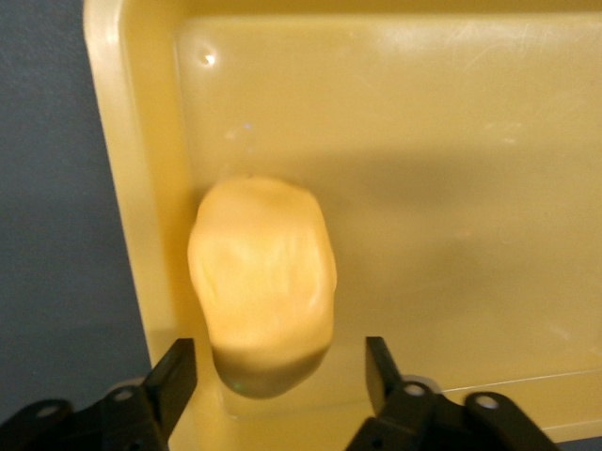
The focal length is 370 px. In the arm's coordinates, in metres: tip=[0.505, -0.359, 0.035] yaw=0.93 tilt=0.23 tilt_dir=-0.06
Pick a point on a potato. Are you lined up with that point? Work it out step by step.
Potato: at (264, 292)
Where the gripper would land: (281, 367)
Gap right in the image ≈ -0.005 m
Gap up in the image ≈ 0.040 m
Image right, in the arm's axes = (cos(yaw), sin(yaw)) = (cos(0.93), sin(0.93)) = (0.598, 0.802)
Image up, in the arm's axes = (-sin(yaw), cos(yaw)) = (-0.802, 0.598)
Move = gap right · image right + gap up · image up = -0.005 · (0.598, 0.802) + 0.040 · (-0.802, 0.598) = (-0.035, 0.020) m
Goal = tip + move = (0.505, -0.359) + (-0.035, 0.020) = (0.470, -0.339) m
Distance to move = √((-0.035)² + 0.020²) = 0.040 m
Lined up (within 0.02 m)? 0.040 ≥ 0.02, so no
